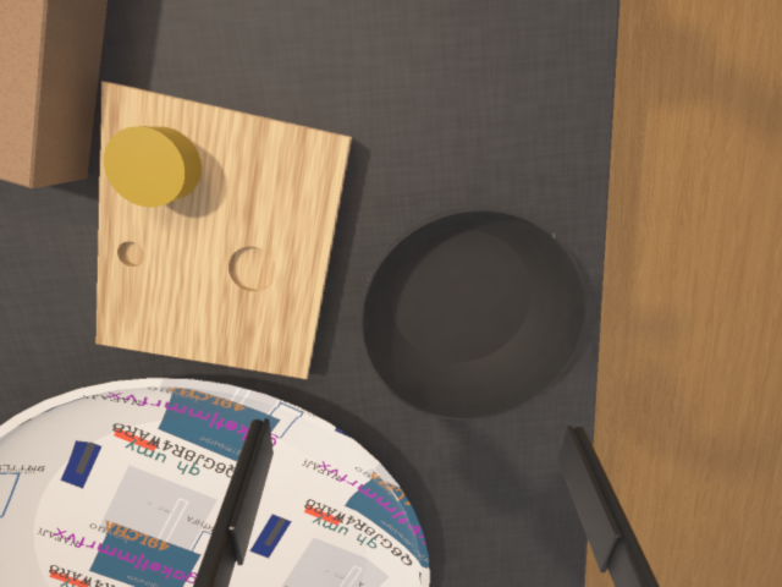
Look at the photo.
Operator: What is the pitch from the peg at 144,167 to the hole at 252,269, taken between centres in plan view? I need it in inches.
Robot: 2.1 inches
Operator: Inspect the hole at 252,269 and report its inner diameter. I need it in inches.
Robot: 0.8 inches
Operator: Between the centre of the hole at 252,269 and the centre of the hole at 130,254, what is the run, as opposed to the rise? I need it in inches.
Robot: 2.0 inches
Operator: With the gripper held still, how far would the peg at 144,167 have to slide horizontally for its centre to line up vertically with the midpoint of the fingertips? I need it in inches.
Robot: 4.5 inches
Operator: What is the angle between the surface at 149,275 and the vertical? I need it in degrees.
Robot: 90 degrees
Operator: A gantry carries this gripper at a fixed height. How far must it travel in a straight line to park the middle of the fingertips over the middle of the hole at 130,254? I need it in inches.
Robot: 4.6 inches
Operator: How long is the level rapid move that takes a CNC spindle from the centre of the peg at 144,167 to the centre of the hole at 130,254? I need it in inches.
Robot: 1.7 inches
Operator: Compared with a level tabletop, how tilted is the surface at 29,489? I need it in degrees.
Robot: 25 degrees
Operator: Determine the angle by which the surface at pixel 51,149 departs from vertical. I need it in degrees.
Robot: 0 degrees
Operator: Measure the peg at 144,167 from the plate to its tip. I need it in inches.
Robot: 0.7 inches
